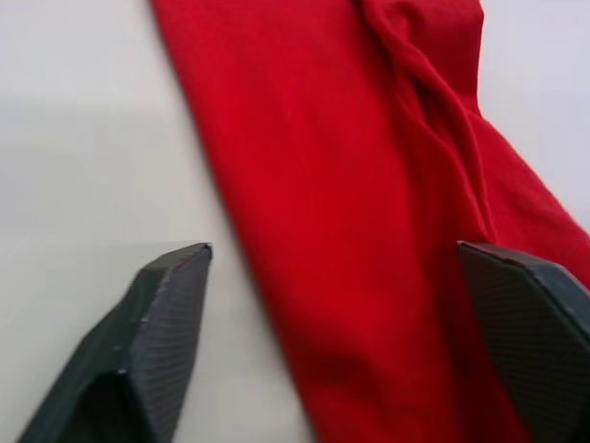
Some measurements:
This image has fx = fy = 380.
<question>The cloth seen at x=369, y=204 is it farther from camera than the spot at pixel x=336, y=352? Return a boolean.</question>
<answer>true</answer>
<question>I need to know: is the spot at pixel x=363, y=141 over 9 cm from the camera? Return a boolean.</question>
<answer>true</answer>
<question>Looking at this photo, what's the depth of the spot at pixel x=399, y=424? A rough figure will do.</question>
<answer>8 cm</answer>
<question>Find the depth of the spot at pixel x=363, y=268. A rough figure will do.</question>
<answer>10 cm</answer>
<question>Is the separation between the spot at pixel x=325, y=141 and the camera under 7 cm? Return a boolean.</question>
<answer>false</answer>
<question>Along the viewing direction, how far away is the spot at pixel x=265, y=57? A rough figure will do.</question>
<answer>13 cm</answer>
